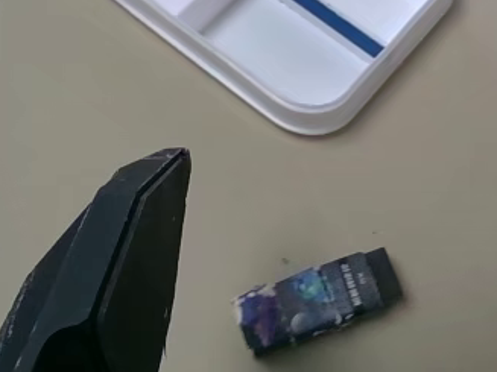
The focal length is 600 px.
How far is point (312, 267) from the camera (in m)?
0.17
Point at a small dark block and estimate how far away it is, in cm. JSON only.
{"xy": [316, 301], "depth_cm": 16.0}
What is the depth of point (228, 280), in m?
0.17
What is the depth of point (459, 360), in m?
0.16
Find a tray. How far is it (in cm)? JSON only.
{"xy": [292, 29], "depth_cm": 20.0}
